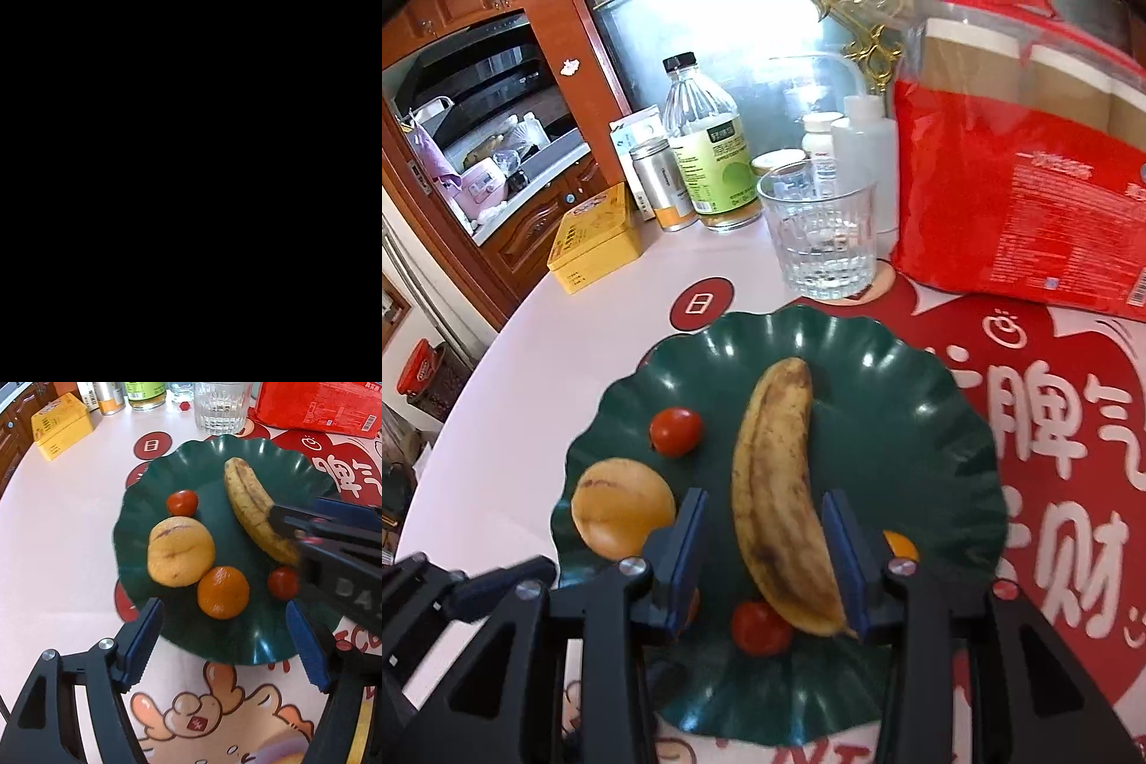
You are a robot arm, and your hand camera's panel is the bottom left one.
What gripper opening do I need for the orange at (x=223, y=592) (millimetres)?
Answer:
It's about 38 millimetres across.
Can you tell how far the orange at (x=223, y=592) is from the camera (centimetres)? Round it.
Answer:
Its depth is about 15 centimetres.
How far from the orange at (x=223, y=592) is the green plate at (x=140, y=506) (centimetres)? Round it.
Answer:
Approximately 11 centimetres.
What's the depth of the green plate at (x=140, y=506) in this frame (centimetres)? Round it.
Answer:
The depth is 19 centimetres.
